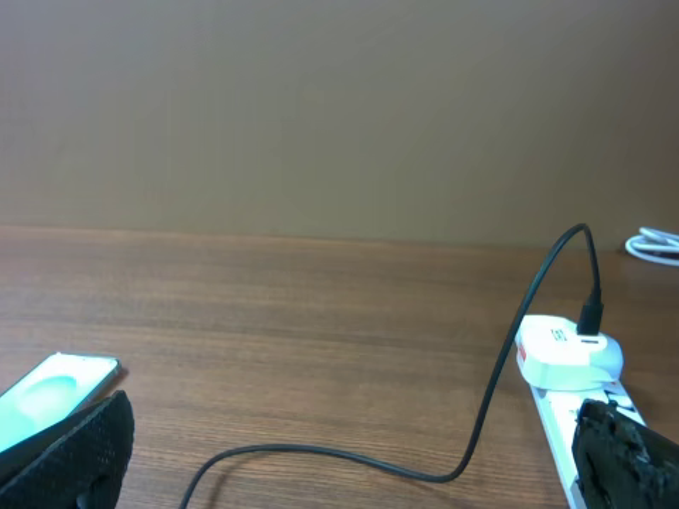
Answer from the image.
**How far must the arm move sideways so the gripper is aligned with the white adapter at pixel column 572, row 362 (centimeters)?**
right 15.3 cm

**Tell me how much farther the gripper must advance to line up with the phone. [centimeters]**
22.0 cm

**How far in front of the end effector tip, along its axis, is the white adapter at pixel column 572, row 362 (centimeters)?**
19.3 cm

**Compute the lateral displacement of the phone from the center of the fingertips. [centimeters]**
left 23.1 cm

